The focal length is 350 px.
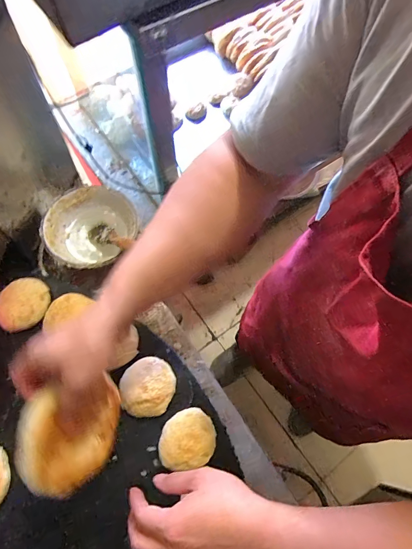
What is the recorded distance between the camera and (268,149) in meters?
0.331

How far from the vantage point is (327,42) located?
0.244 m

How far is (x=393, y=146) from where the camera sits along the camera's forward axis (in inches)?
8.41

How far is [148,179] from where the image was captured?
959 millimetres

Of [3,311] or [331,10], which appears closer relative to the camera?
[331,10]

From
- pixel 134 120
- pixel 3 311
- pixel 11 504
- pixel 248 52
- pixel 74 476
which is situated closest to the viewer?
pixel 74 476

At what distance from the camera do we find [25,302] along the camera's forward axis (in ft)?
1.672

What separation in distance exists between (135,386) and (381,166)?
1.269 feet

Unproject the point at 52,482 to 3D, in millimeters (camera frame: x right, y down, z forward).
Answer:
(-155, 209, 350)

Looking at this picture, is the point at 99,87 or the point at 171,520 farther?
the point at 99,87

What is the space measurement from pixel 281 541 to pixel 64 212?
1.768 feet

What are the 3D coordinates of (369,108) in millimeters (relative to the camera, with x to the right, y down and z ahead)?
(104, -105, 220)

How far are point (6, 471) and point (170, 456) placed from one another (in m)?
0.209

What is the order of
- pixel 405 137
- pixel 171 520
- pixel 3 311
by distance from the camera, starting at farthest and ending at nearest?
1. pixel 3 311
2. pixel 171 520
3. pixel 405 137

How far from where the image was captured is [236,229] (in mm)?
381

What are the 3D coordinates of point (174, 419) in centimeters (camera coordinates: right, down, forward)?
(-4.1, 19.2, 45.7)

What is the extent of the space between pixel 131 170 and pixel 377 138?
0.833 metres

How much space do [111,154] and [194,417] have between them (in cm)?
77.1

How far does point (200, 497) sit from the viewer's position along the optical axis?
32.6 centimetres

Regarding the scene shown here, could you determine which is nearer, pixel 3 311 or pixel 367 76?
pixel 367 76

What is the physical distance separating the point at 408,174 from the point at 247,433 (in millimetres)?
447

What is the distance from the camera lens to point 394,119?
8.11 inches

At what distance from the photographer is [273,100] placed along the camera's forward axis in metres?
0.295
